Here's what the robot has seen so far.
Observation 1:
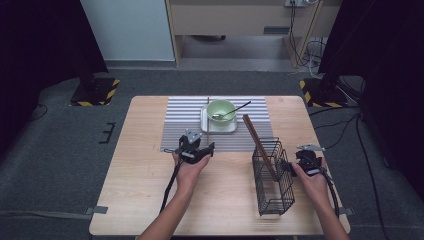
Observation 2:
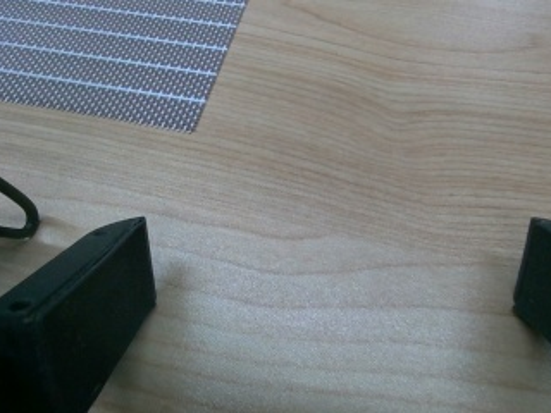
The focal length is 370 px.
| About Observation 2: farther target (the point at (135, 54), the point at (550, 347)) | The point at (135, 54). |
